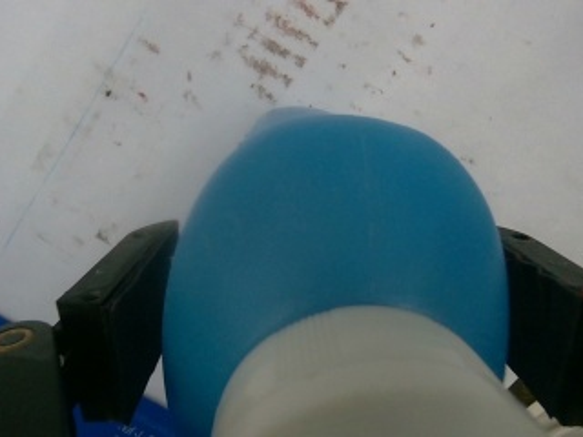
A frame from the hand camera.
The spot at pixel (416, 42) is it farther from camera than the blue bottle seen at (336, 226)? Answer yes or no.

yes

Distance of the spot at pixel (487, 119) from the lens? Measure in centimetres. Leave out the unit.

22.0

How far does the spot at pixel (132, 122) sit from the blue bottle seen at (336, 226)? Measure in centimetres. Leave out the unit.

17.5

